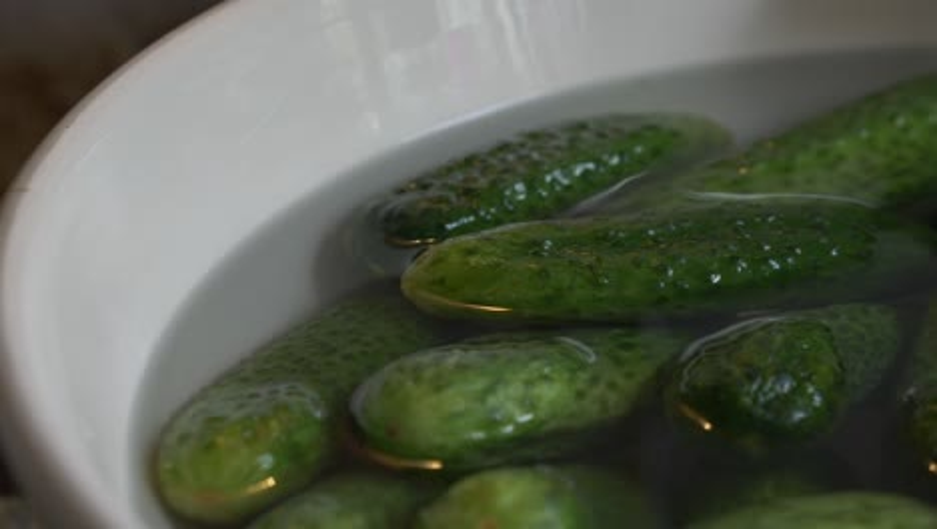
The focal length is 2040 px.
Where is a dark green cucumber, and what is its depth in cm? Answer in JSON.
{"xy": [667, 261], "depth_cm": 42.2}
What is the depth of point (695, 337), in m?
0.417
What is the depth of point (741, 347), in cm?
39.5
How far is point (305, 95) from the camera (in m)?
0.484
